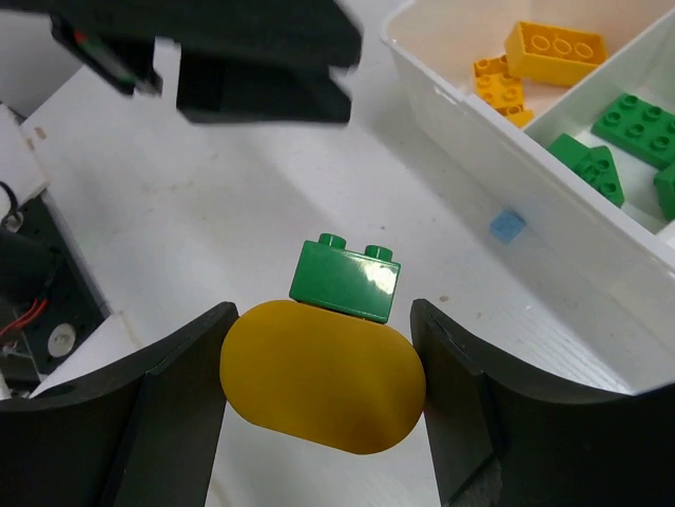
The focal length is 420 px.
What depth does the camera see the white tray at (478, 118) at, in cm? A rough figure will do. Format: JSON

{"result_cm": 22}

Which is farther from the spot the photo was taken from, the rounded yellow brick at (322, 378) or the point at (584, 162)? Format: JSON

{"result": "point at (584, 162)"}

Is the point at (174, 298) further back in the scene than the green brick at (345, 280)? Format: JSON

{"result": true}

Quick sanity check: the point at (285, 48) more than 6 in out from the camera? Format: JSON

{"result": false}

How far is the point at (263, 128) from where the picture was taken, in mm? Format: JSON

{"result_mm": 386}

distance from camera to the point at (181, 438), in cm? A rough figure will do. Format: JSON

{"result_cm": 10}

